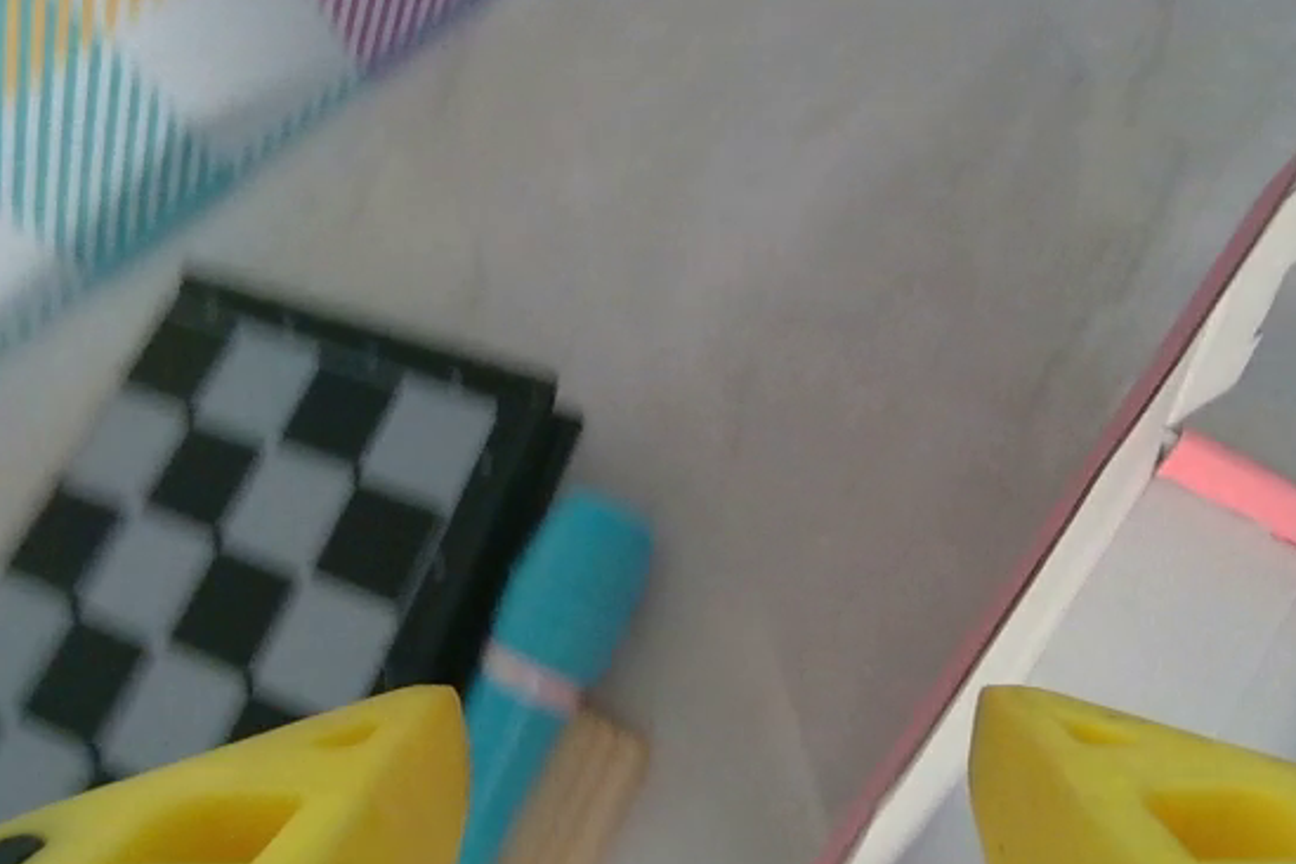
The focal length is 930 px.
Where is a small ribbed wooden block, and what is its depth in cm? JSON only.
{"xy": [574, 810], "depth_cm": 31.2}
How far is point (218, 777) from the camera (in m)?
0.07
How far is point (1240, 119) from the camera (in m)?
0.41
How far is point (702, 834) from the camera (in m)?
0.32
